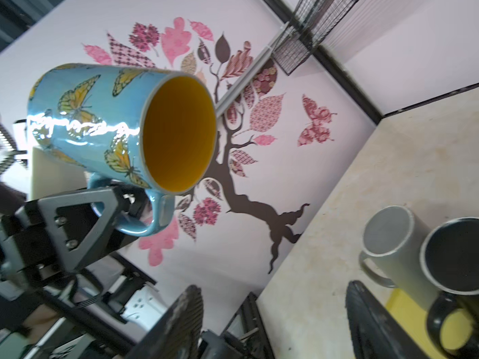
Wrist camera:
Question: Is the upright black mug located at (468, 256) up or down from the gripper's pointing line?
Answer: Down.

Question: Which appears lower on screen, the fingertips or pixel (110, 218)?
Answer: The fingertips.

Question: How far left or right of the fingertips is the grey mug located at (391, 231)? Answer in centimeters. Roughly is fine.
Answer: Right 15 centimeters.

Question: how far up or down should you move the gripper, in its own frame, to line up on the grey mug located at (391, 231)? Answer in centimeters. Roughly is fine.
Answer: Down 11 centimeters.

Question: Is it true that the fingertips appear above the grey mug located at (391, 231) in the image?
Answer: Nope.

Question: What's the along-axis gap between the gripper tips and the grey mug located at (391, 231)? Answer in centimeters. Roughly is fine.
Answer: 16 centimeters.

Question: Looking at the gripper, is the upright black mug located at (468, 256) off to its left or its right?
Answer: Right.

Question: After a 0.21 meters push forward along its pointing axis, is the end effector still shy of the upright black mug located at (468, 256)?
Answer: Nope.

